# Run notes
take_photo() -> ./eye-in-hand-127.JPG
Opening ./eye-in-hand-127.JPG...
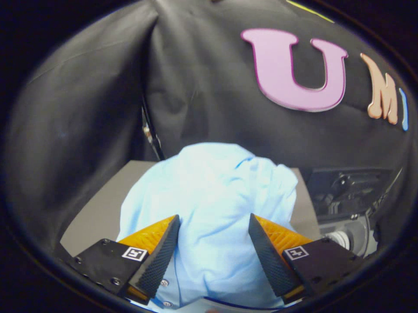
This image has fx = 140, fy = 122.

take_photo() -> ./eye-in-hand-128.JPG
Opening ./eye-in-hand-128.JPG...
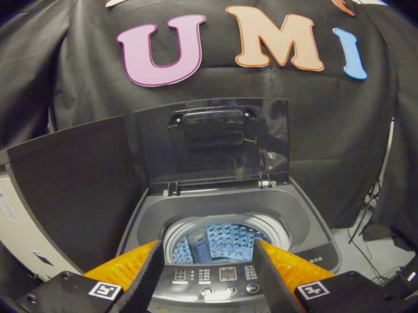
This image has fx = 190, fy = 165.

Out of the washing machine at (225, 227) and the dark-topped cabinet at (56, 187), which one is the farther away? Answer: washing machine
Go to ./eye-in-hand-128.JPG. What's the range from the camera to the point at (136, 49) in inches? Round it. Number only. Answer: 19
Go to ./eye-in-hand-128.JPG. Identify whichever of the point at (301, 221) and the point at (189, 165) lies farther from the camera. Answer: point at (189, 165)
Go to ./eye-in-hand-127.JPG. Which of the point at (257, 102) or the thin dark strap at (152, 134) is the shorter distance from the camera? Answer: point at (257, 102)
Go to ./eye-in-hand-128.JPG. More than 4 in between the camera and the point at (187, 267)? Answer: yes
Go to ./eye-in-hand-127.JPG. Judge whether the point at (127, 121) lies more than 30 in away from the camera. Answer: no
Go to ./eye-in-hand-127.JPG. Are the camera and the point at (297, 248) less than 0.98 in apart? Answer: no
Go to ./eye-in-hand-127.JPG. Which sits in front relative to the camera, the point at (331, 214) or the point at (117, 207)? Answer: point at (117, 207)
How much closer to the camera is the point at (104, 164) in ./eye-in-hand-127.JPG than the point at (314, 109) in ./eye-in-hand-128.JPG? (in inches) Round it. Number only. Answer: 11
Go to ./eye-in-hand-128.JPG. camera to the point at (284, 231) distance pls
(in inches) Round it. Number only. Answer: 14
